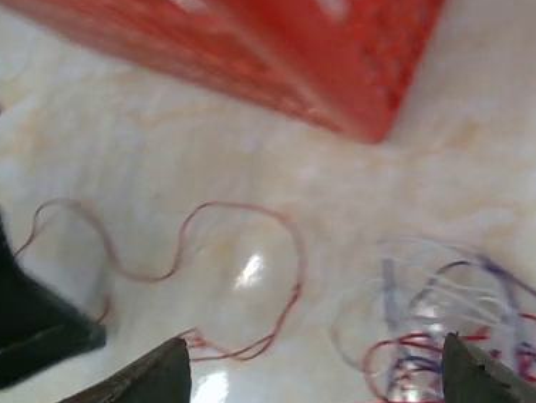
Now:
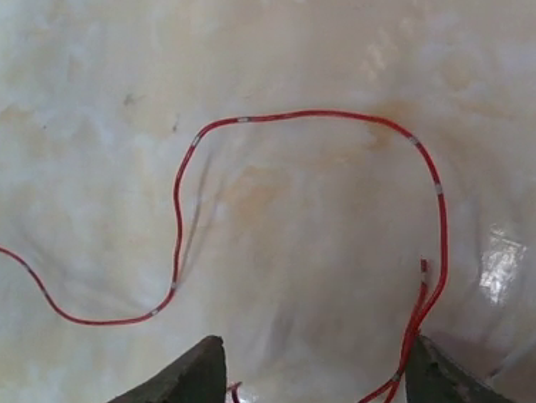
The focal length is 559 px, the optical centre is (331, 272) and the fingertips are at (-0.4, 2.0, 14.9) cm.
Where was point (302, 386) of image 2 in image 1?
[233, 332]
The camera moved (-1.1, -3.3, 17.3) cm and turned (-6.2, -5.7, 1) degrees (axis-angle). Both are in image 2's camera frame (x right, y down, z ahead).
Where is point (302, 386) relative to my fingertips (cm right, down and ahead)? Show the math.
Match in image 1: (233, 332)
Lens distortion: small
Corrected for the turn = (233, 332) rotated by (6.2, 5.7, -1) degrees = (290, 272)
Parallax in y = 272 − 386 = -114 px
Pixels from centre = 272 − 272 = 0 px
Depth = (focal length × move down − pixels from centre × move ahead) / parallax = (559 × (-3.3) − 0 × 17.3) / (-114) = (-1844.7 − 0) / (-114) = -1844.7 / (-114) = 16.2 cm
Right of the camera = (x − centre x) × depth / focal length = (302 − 331) × 16.2 / 559 = -0.8 cm
Down from the camera = (y − centre y) × depth / focal length = (386 − 272) × 16.2 / 559 = 3.3 cm
Offset = (right, down, depth) − fingertips = (-0.8, 3.3, 16.2) − (-0.4, 2.0, 14.9) = (-0.4, 1.3, 1.3) cm
Between the fingers? maybe
